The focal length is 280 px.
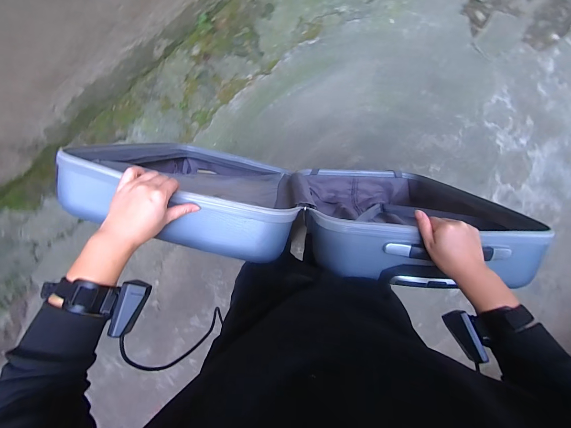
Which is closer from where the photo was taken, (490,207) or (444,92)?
(490,207)

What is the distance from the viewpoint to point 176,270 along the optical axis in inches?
57.59

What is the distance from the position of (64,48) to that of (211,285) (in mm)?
1094

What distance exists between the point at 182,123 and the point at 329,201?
0.820 meters

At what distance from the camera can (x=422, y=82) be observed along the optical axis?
1368 mm

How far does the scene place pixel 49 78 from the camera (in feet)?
3.016

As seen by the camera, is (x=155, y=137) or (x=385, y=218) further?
(x=155, y=137)

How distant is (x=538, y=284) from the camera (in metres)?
1.490

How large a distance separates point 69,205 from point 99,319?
25.3 cm

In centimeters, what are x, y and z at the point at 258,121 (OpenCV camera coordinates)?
(-13.2, -45.0, 137.8)

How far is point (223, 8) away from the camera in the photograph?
4.029 feet

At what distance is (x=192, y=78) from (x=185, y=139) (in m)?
0.275

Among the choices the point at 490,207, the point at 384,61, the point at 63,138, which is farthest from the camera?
the point at 384,61

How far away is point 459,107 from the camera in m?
1.393

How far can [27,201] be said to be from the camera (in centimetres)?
131.3

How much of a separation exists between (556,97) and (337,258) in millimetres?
1617

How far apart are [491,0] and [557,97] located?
56.1 centimetres

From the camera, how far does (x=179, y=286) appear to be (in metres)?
1.462

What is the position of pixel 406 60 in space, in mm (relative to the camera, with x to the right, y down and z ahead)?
(574, -730, 1347)

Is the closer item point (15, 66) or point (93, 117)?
point (15, 66)

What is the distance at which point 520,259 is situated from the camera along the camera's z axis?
0.529m

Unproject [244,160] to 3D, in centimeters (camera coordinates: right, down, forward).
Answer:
(-15.2, -20.0, 106.3)

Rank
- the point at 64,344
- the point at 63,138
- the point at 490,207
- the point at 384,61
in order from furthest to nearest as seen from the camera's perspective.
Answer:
the point at 384,61
the point at 63,138
the point at 490,207
the point at 64,344
